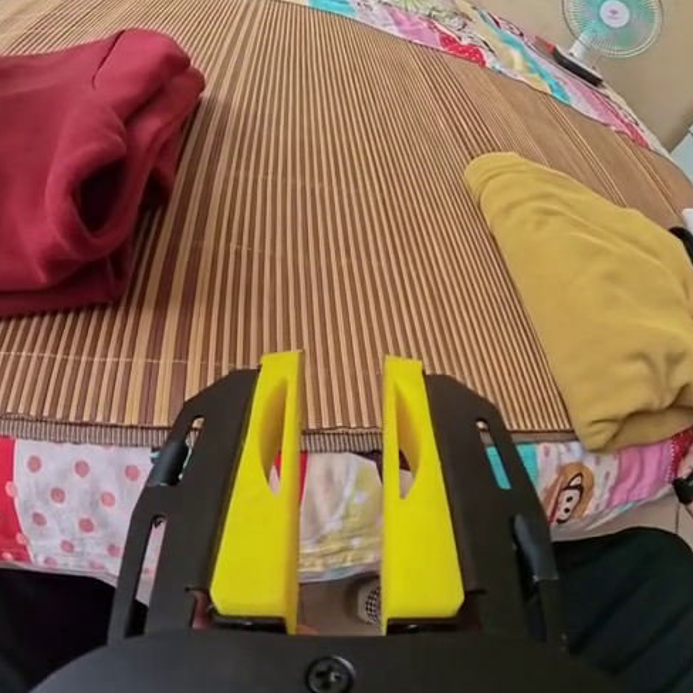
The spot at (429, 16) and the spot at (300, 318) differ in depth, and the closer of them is the spot at (300, 318).
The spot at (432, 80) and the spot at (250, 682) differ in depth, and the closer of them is the spot at (250, 682).
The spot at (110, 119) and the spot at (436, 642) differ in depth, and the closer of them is the spot at (436, 642).
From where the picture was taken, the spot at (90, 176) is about 177 millimeters away.
